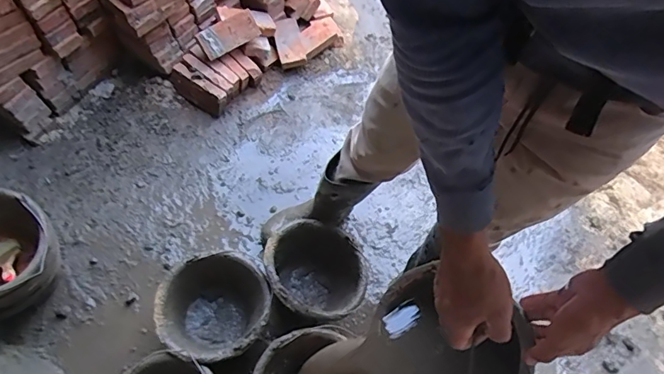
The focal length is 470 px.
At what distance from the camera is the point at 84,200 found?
1.34 meters

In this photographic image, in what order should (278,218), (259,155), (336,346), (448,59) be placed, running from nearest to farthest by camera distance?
(448,59) → (336,346) → (278,218) → (259,155)

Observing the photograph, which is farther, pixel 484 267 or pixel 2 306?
pixel 2 306

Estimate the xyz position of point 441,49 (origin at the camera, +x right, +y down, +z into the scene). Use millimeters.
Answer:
(95, -120, 410)

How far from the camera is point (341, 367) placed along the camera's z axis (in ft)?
2.70

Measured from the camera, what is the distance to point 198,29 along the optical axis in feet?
5.00

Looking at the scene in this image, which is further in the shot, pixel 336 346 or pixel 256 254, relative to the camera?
pixel 256 254

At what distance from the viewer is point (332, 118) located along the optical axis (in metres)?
1.57

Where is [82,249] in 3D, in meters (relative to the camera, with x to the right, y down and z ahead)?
(-0.692, 0.173, 1.270)

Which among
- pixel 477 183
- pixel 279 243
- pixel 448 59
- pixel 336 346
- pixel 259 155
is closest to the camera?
pixel 448 59

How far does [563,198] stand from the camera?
682 millimetres

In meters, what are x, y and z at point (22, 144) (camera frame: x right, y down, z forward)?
(-0.951, -0.130, 1.402)

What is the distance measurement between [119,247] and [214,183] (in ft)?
1.05

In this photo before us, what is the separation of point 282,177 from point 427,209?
44.5 cm

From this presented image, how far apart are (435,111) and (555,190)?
1.059 ft

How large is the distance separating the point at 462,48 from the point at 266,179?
1050 millimetres

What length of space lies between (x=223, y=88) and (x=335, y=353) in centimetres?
93.2

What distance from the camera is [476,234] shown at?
1.589 ft

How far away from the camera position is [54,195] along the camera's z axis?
132.8 cm

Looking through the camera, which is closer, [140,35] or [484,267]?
[484,267]

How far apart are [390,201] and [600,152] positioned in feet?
2.74

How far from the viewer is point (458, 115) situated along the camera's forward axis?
439 millimetres

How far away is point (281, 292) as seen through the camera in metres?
1.06
